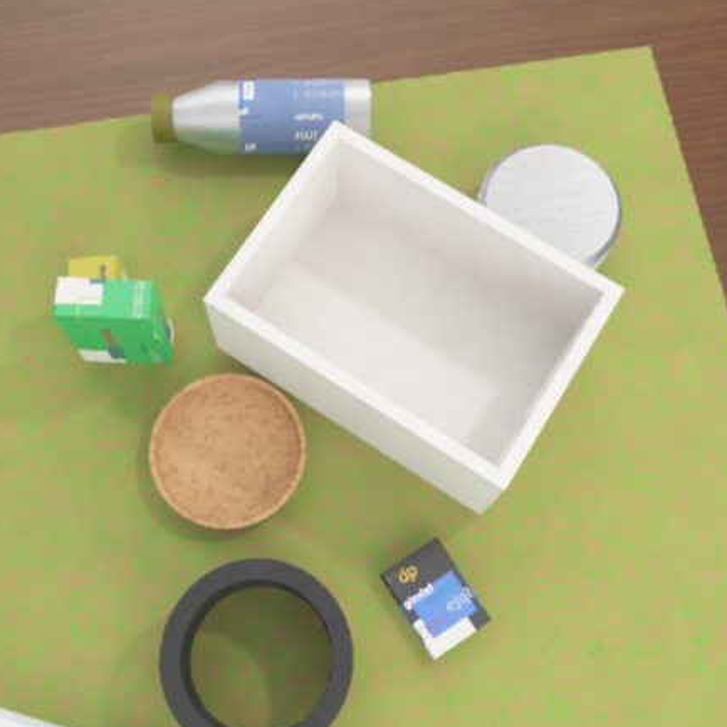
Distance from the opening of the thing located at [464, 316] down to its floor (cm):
7.8
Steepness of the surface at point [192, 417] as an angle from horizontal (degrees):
0
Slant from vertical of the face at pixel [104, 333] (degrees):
0
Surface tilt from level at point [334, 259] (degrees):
0
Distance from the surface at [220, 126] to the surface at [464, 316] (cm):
18.4
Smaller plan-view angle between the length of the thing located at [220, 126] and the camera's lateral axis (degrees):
2
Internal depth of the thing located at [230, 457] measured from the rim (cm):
1.0
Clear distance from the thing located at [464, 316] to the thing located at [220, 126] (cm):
1.5
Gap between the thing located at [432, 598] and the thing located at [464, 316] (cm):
2.5
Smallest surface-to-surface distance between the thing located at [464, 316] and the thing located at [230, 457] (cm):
0.5
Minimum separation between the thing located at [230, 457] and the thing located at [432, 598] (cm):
6.5
